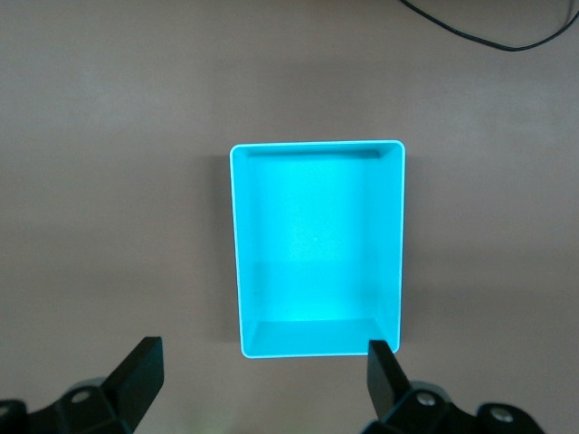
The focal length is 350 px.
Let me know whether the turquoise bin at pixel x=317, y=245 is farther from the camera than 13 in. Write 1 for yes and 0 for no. 1
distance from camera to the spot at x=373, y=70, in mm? Looks like 561 mm.
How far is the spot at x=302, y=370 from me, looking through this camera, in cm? I'd say 64.5 cm.
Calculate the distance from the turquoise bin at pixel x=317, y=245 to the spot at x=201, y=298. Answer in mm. The distance is about 227 mm.
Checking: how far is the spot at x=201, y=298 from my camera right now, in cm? It's 62.2 cm away.
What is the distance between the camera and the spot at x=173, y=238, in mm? Roughly 604 mm from the viewpoint.
